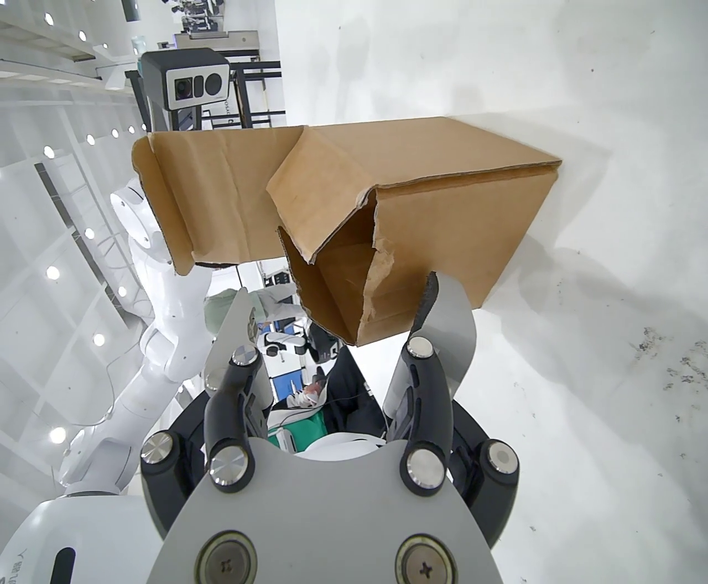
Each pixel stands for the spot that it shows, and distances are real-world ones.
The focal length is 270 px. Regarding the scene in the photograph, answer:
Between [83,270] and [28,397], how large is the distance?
1.917m

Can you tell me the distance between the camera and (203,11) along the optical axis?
3736mm

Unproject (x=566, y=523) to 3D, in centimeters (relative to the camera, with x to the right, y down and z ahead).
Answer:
(12.2, 11.9, 12.3)

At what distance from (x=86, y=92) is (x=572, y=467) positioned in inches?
259.87

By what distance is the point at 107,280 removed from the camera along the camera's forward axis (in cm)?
456.2

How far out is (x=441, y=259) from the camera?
10.7cm

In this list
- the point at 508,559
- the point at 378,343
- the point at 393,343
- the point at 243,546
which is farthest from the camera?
the point at 378,343

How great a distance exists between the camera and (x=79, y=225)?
4111 millimetres

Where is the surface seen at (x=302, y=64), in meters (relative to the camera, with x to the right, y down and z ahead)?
(-0.042, -0.312, 0.351)

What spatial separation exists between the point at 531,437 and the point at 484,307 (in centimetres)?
7.4

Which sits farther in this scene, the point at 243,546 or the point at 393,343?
the point at 393,343

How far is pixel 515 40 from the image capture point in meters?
0.096

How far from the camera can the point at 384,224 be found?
0.281 feet

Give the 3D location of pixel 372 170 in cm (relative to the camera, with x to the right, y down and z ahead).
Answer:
(1.2, -3.9, 8.5)

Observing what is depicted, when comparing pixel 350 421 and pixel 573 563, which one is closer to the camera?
pixel 573 563

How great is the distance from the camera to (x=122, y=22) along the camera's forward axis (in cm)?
373.8

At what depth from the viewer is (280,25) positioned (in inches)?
15.43

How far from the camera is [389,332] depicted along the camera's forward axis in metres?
0.130

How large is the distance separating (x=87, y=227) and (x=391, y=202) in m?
5.760

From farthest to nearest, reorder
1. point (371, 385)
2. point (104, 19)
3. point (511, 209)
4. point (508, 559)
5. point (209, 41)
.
1. point (104, 19)
2. point (209, 41)
3. point (371, 385)
4. point (508, 559)
5. point (511, 209)

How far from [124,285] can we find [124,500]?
5518 mm

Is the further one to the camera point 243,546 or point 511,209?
point 511,209

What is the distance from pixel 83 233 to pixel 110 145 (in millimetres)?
1683
